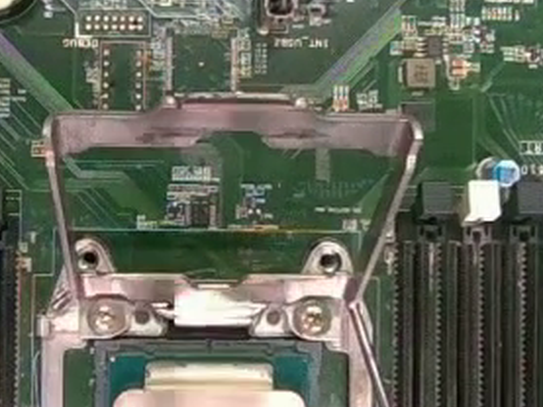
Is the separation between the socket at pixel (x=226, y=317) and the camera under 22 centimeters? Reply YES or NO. YES
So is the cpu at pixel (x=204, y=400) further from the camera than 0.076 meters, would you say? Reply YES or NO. YES
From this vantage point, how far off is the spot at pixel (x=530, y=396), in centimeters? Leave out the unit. 19.0
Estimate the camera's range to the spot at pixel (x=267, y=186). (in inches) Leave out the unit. 7.2
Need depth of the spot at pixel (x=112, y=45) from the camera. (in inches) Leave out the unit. 7.0
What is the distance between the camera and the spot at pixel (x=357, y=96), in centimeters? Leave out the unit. 18.7
